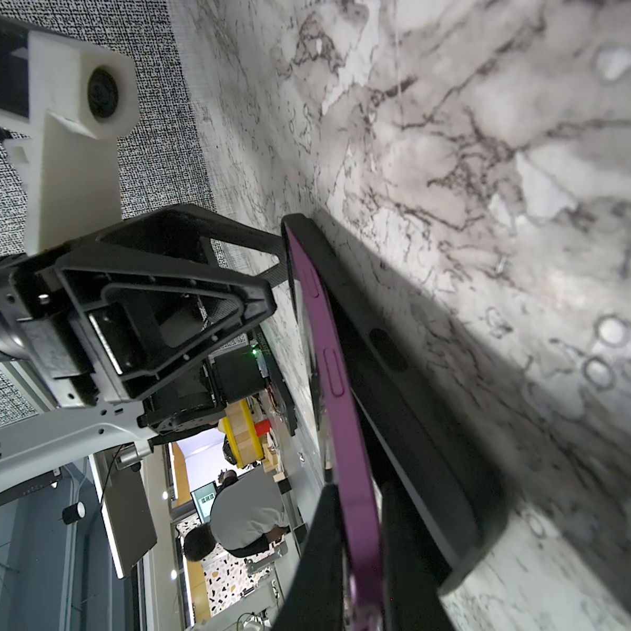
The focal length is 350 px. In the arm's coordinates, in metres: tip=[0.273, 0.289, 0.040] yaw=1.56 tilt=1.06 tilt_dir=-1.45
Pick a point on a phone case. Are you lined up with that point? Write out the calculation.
Phone case: pixel (424, 416)
Going straight down, the gripper lands at: (458, 447)
Gap right in the picture ~ -0.004 m
Gap up in the picture ~ 0.016 m
Picture right, in the arm's axes = (cos(yaw), sin(yaw)) = (cos(1.56), sin(1.56)) = (0.011, 1.000)
Picture up, in the arm's axes = (-sin(yaw), cos(yaw)) = (-1.000, 0.011)
Move = gap right * picture right + gap up * picture up = -0.004 * (0.011, 1.000) + 0.016 * (-1.000, 0.011) = (-0.016, -0.004) m
Goal = tip + move = (0.273, 0.289) + (-0.016, -0.004) = (0.257, 0.285) m
Length of the move = sqrt((-0.016)**2 + (-0.004)**2) = 0.016 m
Lined up (within 0.02 m)? 0.016 < 0.02, so yes
